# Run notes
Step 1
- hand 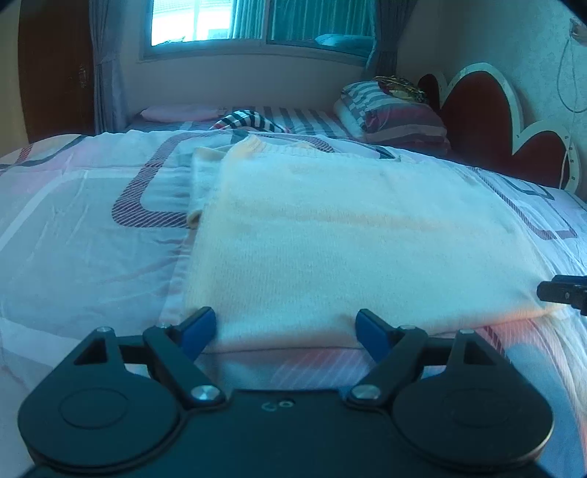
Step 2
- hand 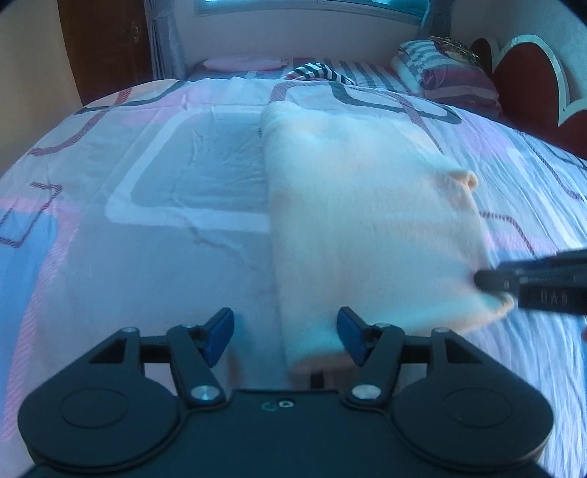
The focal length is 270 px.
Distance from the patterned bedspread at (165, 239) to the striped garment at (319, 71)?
87.9 cm
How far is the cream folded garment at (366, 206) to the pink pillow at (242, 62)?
163.8 cm
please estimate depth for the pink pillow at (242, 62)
136.4 cm
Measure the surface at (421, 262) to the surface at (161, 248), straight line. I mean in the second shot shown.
20.0 cm
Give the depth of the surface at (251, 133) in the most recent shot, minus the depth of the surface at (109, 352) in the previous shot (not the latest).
24.9 cm
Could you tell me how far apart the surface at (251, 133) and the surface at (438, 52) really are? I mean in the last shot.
152.0 cm
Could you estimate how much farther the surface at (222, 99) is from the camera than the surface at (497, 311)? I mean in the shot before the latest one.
143.2 cm
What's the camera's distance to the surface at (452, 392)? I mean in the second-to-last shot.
5.4 cm
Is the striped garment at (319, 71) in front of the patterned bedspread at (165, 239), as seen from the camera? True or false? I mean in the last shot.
false
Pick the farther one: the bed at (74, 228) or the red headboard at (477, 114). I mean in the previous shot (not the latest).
the red headboard
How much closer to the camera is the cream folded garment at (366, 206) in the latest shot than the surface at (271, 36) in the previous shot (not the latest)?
126.9 cm
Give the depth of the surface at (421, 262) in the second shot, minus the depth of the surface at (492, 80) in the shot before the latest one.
-73.0 cm
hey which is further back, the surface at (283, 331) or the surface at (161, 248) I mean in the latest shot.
the surface at (161, 248)
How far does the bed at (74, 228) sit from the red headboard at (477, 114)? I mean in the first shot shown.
170.4 cm
